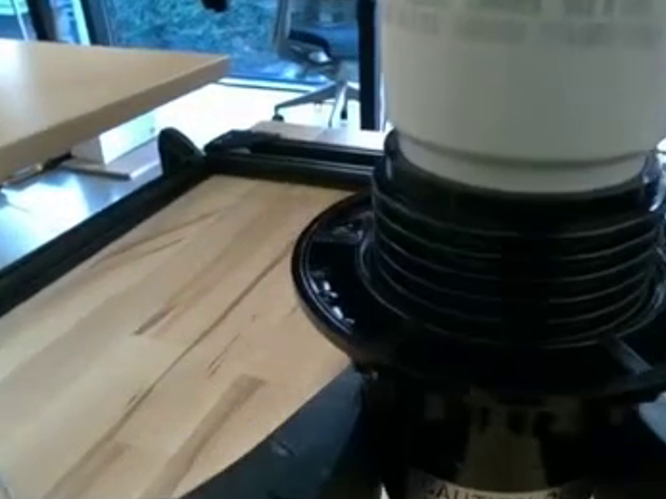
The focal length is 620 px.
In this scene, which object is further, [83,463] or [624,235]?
[83,463]

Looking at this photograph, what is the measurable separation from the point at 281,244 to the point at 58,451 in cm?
24.7

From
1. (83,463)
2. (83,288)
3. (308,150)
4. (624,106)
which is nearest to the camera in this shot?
(624,106)

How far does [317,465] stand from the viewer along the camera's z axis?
68 millimetres

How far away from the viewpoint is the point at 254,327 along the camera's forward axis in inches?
16.62

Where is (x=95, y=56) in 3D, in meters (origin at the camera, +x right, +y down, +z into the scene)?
(-0.309, -0.252, 0.876)

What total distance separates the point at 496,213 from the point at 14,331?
409mm

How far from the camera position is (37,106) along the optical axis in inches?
25.40

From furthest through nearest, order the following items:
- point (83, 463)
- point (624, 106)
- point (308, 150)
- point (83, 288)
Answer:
point (308, 150)
point (83, 288)
point (83, 463)
point (624, 106)

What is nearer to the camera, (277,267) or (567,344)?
(567,344)

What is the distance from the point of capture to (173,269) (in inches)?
19.20

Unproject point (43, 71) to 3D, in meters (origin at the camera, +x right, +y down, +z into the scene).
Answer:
(-0.335, -0.207, 0.786)

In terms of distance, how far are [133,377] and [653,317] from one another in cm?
34.5

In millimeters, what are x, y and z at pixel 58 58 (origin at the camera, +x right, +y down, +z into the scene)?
(-347, -243, 859)

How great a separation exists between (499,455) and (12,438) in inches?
12.72

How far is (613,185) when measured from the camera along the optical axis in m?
0.069

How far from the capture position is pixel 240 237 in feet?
1.766

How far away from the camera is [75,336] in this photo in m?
0.409

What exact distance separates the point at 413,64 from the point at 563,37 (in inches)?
0.67

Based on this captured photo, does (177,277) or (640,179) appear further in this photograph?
(177,277)

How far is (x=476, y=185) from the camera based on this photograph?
0.071 metres

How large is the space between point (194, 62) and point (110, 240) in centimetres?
38.4

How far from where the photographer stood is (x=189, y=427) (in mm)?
339
